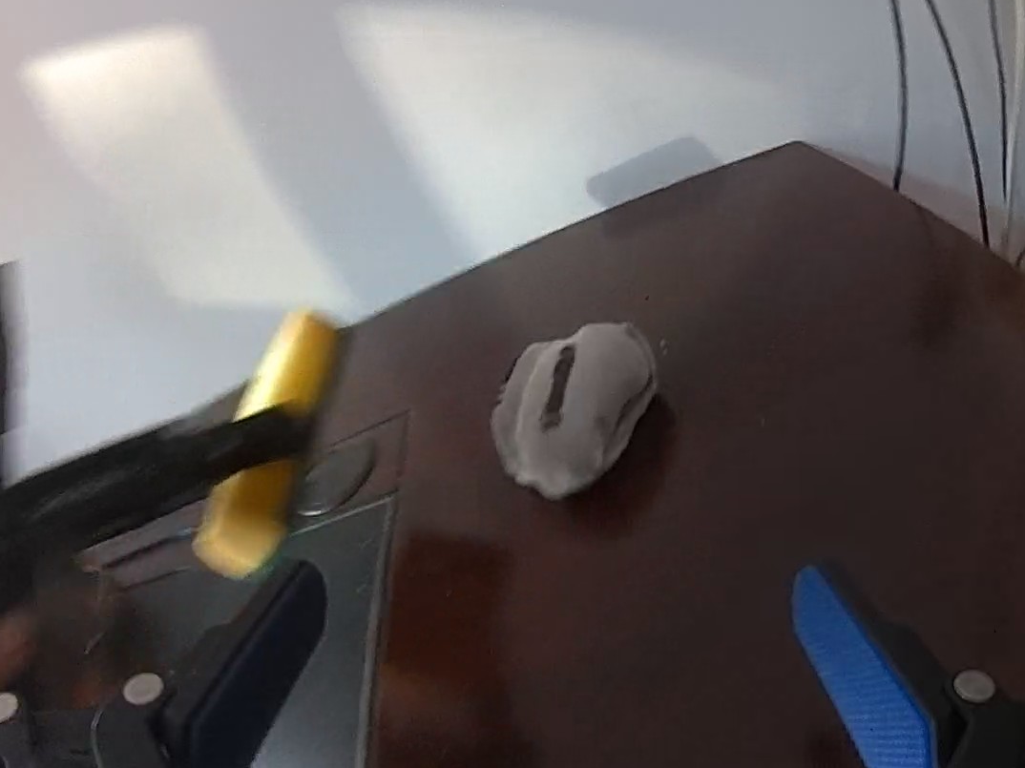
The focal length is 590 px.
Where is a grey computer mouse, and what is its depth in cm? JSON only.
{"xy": [574, 411], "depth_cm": 22.1}
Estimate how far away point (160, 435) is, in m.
0.148
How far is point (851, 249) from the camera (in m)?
0.296
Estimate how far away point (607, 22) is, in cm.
37.9
